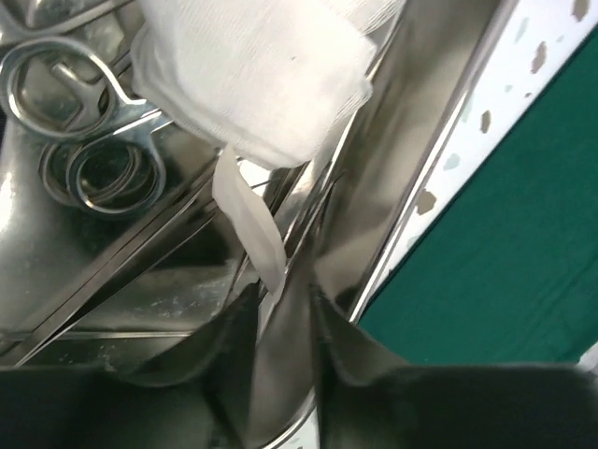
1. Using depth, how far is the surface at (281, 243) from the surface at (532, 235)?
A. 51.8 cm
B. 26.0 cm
B
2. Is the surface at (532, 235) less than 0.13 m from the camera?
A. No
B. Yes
A
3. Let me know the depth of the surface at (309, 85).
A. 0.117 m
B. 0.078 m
A
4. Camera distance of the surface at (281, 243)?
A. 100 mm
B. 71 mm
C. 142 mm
C
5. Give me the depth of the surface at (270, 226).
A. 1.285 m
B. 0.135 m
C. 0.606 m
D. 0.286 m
B
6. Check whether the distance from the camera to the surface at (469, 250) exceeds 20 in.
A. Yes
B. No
B
